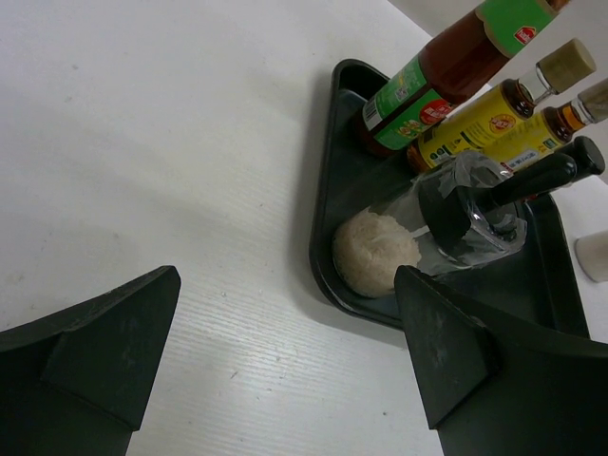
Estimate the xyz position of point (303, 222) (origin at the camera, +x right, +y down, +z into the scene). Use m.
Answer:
(0.005, -0.008, 0.271)

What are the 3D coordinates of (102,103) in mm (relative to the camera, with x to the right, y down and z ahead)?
(-119, -79, 224)

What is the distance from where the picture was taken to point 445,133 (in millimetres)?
330

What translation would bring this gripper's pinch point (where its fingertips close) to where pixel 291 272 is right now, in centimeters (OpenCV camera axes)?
(0.1, 1.0, 10.1)

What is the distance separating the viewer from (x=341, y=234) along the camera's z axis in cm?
26.9

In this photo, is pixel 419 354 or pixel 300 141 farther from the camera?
pixel 300 141

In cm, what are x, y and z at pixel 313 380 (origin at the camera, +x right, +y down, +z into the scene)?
(1.1, 9.2, 23.1)

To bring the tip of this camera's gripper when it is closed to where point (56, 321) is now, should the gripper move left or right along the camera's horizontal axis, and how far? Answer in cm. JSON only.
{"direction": "left", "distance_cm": 5.4}

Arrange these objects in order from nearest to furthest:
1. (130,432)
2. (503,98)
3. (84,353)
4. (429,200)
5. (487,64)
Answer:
(84,353)
(130,432)
(429,200)
(487,64)
(503,98)

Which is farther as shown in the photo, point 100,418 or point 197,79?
point 197,79

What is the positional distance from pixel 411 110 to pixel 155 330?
25.0cm

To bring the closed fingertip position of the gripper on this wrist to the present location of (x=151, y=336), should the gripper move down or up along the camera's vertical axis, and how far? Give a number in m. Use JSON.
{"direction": "down", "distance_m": 0.018}

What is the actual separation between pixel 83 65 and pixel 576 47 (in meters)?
0.326

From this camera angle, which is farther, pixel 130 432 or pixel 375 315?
pixel 375 315

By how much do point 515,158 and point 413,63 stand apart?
0.143m

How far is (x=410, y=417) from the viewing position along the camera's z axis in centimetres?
25.8

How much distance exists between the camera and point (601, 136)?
23.86 inches

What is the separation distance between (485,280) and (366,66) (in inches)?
9.28

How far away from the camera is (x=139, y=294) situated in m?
0.115

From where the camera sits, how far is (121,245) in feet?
0.657

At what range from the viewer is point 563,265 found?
421mm

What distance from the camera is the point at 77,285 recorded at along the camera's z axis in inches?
7.20

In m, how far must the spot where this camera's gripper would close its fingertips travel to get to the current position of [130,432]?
0.074

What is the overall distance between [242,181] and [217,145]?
31 millimetres

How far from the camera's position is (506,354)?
0.231 feet

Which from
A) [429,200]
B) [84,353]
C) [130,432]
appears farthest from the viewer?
[429,200]

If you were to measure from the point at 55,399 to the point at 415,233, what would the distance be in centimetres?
18.5
